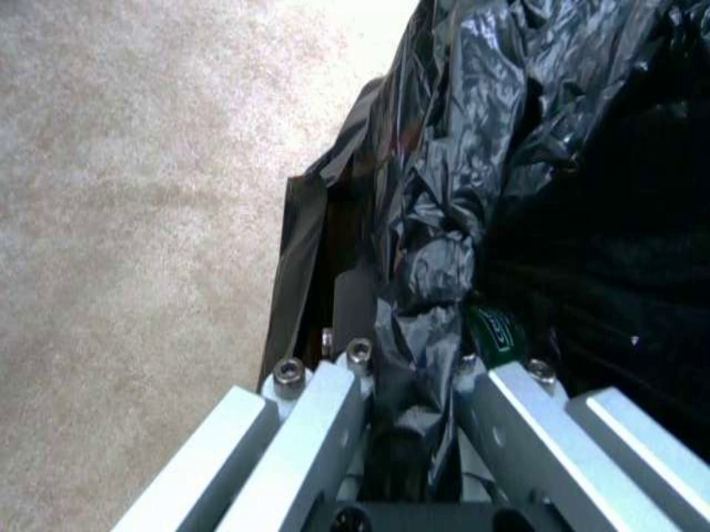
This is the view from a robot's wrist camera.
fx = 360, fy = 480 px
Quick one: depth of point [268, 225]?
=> 22 inches
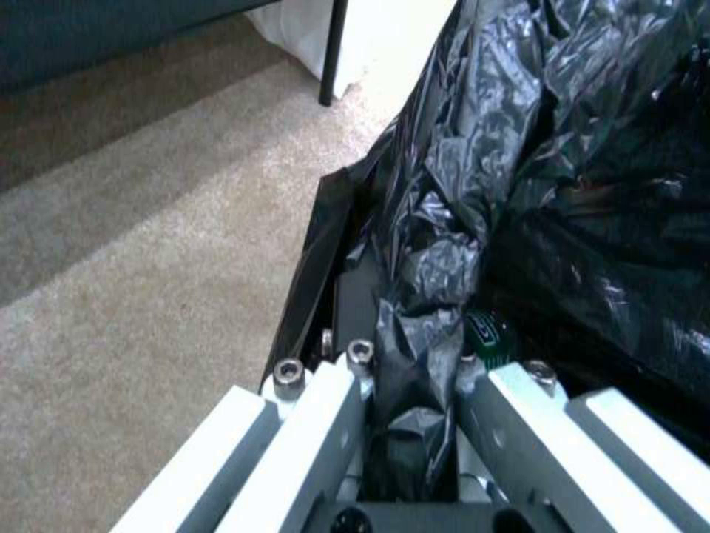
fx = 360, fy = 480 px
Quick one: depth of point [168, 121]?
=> 23 inches
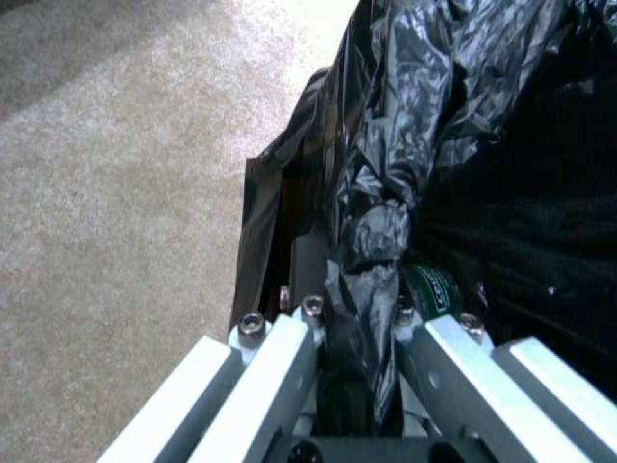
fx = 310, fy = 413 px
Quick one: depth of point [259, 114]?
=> 21 inches
